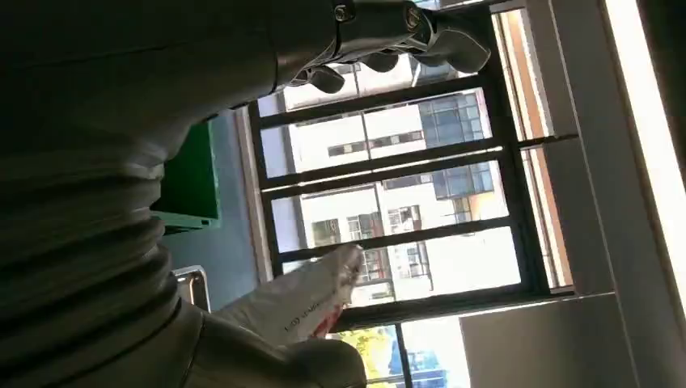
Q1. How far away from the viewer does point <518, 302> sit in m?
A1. 2.73

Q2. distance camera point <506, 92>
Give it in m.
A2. 2.92

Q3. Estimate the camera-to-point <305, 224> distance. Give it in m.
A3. 3.09

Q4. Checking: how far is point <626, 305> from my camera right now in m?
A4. 2.32

